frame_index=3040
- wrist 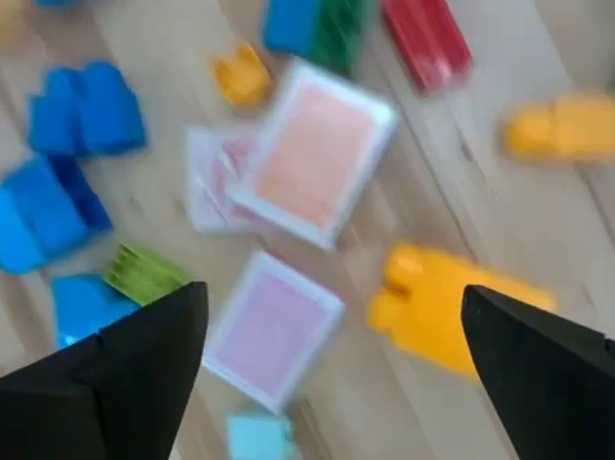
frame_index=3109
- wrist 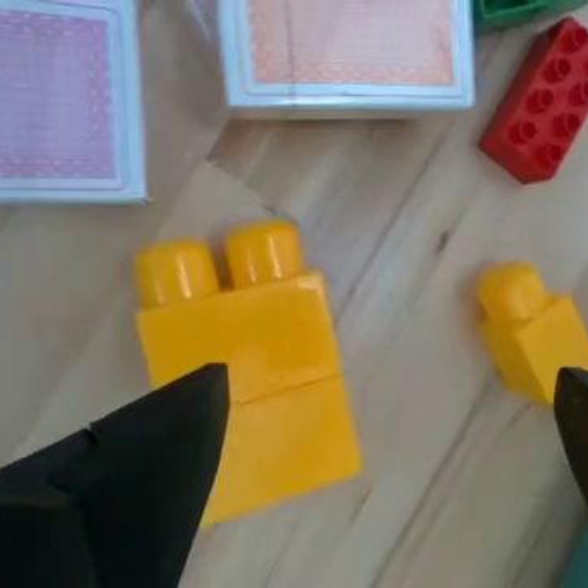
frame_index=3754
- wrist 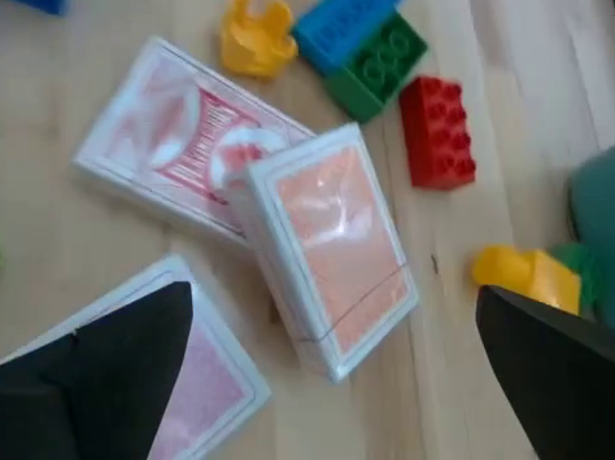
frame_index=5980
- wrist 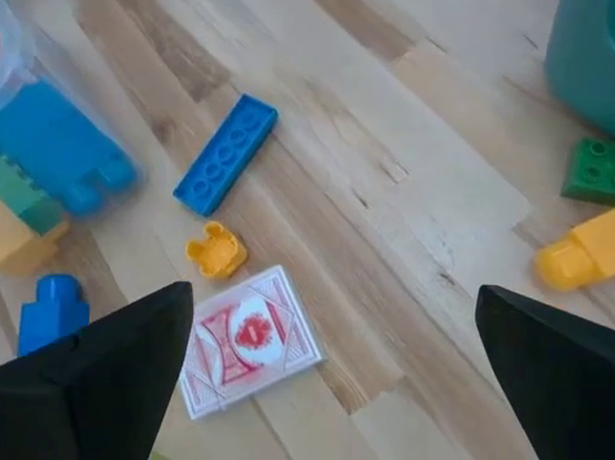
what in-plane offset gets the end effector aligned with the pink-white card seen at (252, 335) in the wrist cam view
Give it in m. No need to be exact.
left by 0.04, down by 0.10
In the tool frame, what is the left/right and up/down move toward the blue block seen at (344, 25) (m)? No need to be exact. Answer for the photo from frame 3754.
right by 0.02, up by 0.08
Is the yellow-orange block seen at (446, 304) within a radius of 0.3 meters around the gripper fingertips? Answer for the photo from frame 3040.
Yes.
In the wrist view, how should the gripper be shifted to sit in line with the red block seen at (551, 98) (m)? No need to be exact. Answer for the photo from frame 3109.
right by 0.08, up by 0.06
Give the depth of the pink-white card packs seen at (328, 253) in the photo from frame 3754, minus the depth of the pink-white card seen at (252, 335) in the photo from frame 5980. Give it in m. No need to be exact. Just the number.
-0.10
